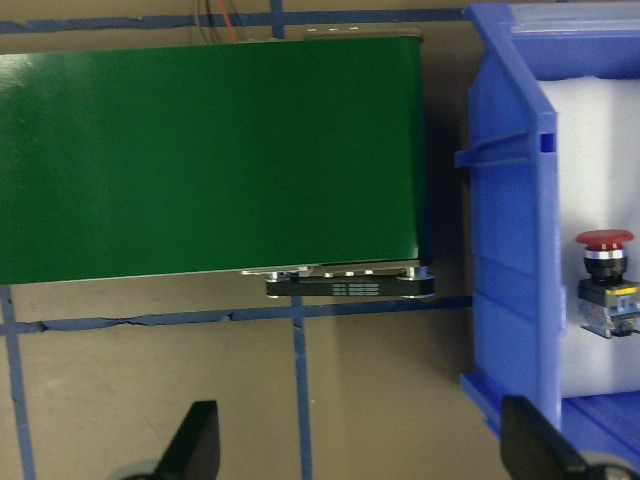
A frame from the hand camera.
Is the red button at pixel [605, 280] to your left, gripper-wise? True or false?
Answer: false
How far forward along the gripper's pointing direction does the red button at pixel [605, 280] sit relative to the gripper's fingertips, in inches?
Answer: 7.6 inches
